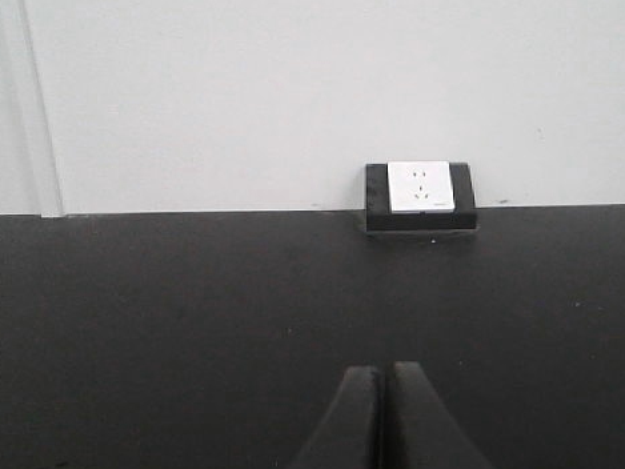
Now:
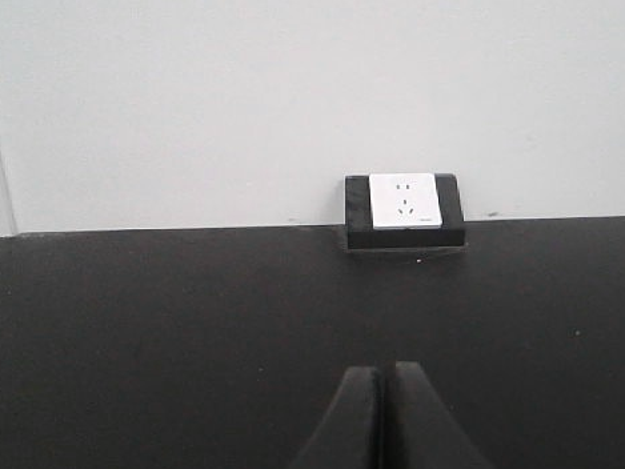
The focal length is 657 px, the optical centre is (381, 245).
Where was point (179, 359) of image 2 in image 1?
[215, 323]
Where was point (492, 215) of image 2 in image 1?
[503, 202]
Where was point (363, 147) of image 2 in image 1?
[382, 137]
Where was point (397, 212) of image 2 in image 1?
[414, 197]
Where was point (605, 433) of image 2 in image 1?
[596, 389]
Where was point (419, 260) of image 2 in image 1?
[433, 241]
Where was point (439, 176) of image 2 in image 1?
[453, 164]
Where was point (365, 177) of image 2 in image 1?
[384, 165]
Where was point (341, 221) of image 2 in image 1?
[361, 206]
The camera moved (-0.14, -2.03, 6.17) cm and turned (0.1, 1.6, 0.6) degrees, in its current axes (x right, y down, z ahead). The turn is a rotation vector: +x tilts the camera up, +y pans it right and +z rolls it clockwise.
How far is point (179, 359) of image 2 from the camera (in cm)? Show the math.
Same point in image 1: (215, 323)
Lens distortion: small
With the camera's turn undone = (215, 323) rotated by (-0.1, -1.6, -0.6) degrees = (196, 327)
Disparity in y = 327 - 359 = -32 px
Pixels from centre = 327 - 245 = 82 px
Depth = (focal length * move down - pixels from centre * move ahead) / disparity = (657 * (-2.03) - 82 * 6.17) / (-32) = (-1333.71 - 505.94) / (-32) = -1839.65 / (-32) = 57.5 cm
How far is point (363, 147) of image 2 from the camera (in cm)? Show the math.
Same point in image 1: (382, 137)
Lens distortion: small
With the camera's turn undone = (382, 137) rotated by (-0.1, -1.6, -0.6) degrees = (363, 138)
Disparity in y = 138 - 147 = -9 px, too small to triangulate
Depth by eye ~ 84.9 cm
